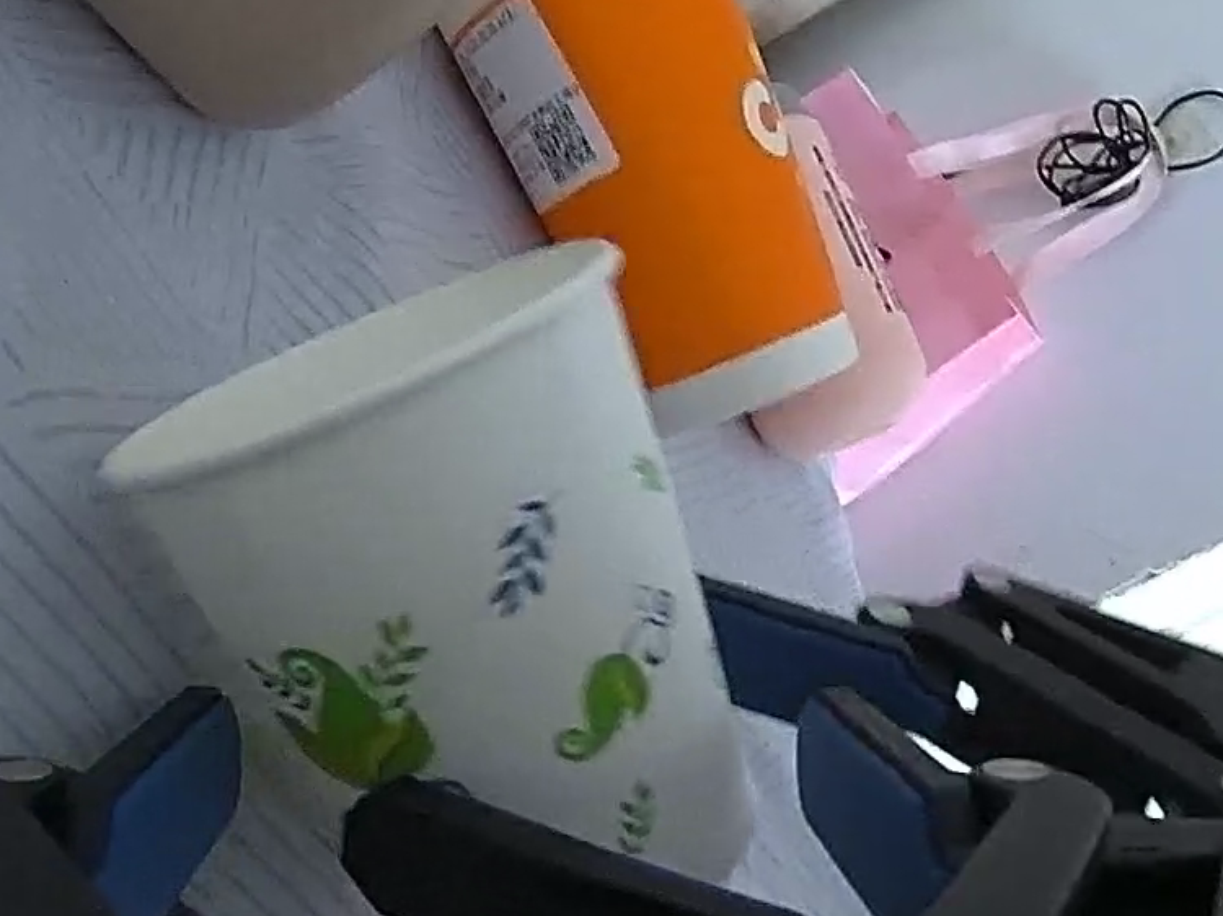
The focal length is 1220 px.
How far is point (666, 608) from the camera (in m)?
0.136
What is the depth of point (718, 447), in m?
0.347
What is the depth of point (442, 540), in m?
0.118
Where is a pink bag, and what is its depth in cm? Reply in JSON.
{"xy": [962, 276], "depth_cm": 83.1}
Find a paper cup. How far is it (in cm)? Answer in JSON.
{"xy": [609, 56], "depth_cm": 27.5}
